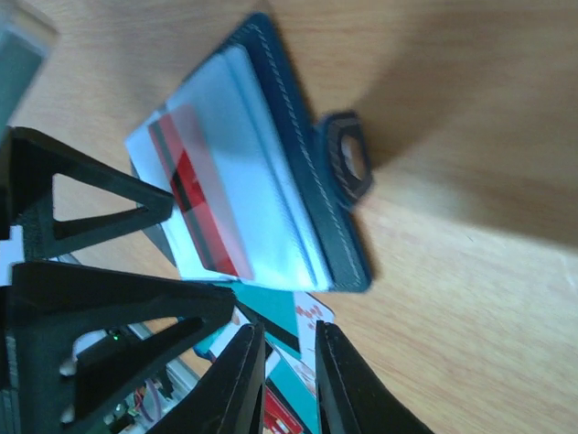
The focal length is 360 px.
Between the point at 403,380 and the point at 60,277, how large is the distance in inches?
5.13

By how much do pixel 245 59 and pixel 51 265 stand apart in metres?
0.087

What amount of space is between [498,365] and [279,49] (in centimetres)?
12.3

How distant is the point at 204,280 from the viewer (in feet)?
0.741

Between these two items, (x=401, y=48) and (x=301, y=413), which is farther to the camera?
(x=301, y=413)

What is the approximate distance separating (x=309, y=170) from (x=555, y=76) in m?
0.072

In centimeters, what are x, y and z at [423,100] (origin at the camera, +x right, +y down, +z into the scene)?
(3.5, -3.1, 9.4)

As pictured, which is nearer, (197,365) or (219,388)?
(219,388)

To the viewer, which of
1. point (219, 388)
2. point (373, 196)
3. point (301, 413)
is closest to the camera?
point (219, 388)

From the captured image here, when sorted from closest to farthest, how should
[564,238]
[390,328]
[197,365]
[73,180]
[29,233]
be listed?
1. [564,238]
2. [390,328]
3. [29,233]
4. [197,365]
5. [73,180]

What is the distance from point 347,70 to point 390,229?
5.2 cm

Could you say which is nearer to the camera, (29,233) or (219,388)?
(219,388)

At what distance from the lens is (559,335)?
0.095 metres

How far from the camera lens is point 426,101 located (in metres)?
0.094

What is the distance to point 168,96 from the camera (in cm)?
17.9

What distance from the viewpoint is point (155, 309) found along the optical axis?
0.118 meters

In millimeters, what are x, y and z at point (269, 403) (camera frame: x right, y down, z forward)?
(-14, 131, 253)

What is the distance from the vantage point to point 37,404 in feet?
0.330

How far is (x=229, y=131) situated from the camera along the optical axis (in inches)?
5.60

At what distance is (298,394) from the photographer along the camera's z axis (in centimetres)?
21.8

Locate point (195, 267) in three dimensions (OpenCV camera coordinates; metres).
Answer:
(-0.058, 0.031, 0.223)

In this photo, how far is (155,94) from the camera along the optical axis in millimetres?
188

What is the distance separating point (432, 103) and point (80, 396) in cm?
14.2
